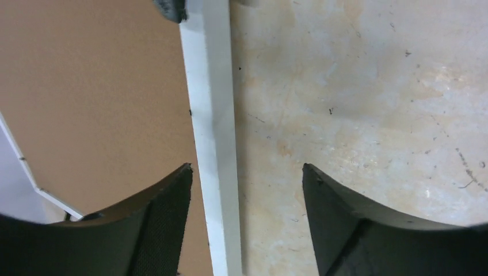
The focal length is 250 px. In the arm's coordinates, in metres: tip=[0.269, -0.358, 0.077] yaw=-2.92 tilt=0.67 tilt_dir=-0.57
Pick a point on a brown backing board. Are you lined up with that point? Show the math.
Brown backing board: pixel (94, 95)
Spot straight below the gripper: (284, 135)
Error right in the image ≈ -0.210 m
Error up in the image ≈ 0.014 m
Image right, in the arm's axes = (cos(yaw), sin(yaw)) = (cos(-2.92), sin(-2.92)) = (-0.976, -0.220)
Image up, in the arm's axes = (-sin(yaw), cos(yaw)) = (0.220, -0.976)
Move = error right × image right + error up × image up = -0.210 × (-0.976, -0.220) + 0.014 × (0.220, -0.976) = (0.208, 0.033) m
Goal = tip + move = (0.269, -0.358) + (0.208, 0.033) = (0.477, -0.325) m
Distance to move = √(0.208² + 0.033²) = 0.211 m
Lined up (within 0.02 m)? 0.211 ≥ 0.02, so no
